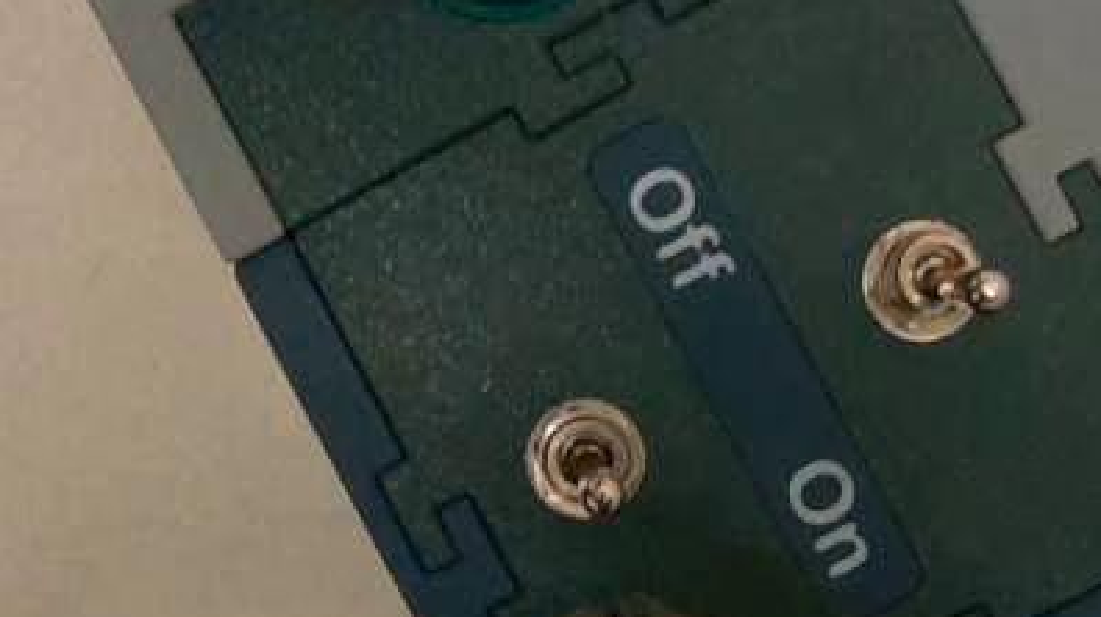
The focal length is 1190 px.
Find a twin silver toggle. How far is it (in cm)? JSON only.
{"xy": [921, 282], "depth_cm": 16.3}
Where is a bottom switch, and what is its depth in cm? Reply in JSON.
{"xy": [590, 459], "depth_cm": 16.7}
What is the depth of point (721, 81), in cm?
16.7
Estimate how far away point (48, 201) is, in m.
0.175
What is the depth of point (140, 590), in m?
0.174
